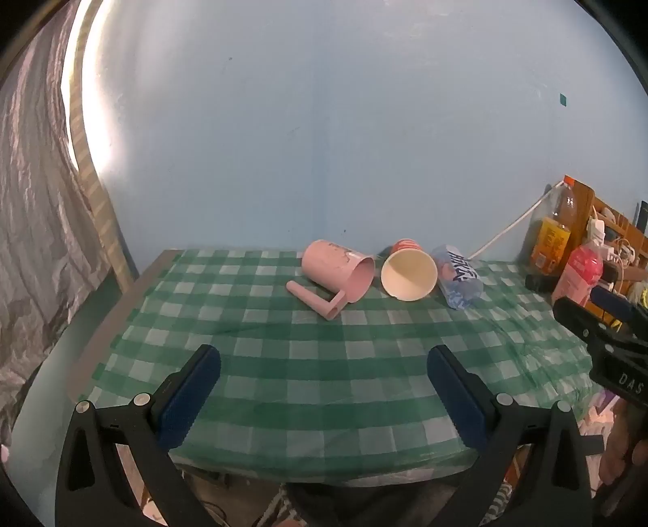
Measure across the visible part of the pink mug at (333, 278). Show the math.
True size ≈ 11.0 cm
Endpoints: (301, 261), (362, 295)
Size in pixels = √((362 − 301)² + (295 − 261)²) = 70 px
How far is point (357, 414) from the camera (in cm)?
22.6
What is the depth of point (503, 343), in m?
0.299
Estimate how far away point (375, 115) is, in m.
0.364
